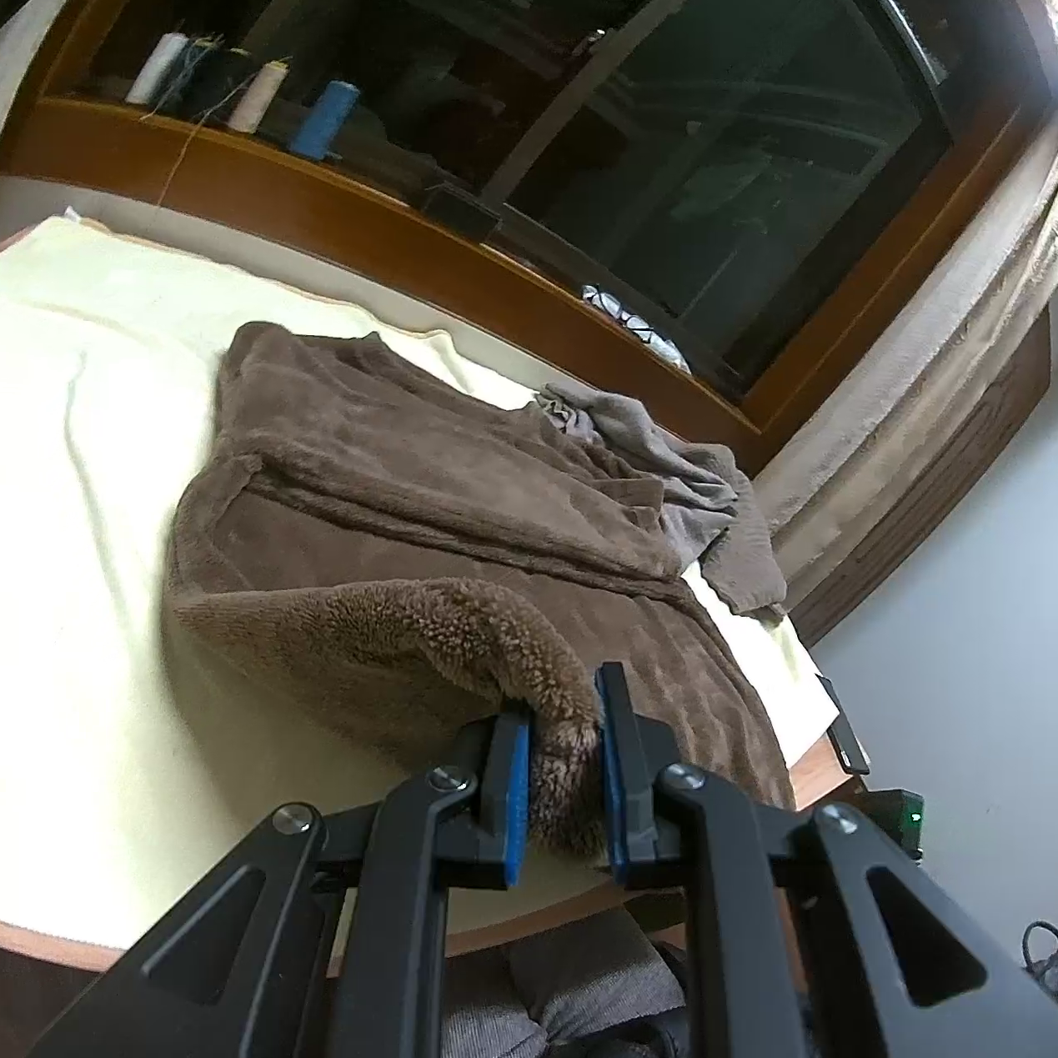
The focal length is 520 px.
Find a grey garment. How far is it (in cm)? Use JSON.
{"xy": [714, 522], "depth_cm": 64.5}
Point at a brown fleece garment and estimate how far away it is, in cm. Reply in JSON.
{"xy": [403, 552], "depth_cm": 31.2}
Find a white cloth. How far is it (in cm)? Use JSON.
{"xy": [162, 751], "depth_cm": 14.6}
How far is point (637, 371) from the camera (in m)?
0.818
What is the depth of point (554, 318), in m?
0.695
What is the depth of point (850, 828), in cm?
6.1
